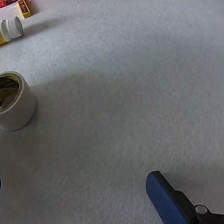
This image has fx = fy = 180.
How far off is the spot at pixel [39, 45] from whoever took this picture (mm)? 199 millimetres.
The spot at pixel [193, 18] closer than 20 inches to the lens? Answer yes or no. Yes.
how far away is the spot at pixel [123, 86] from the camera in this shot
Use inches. 6.4 inches.
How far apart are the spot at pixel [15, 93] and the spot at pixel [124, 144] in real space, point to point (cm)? 11.3 centimetres.
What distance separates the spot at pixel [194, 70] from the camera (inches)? 6.7 inches.
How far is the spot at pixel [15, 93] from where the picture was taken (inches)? 6.0 inches.
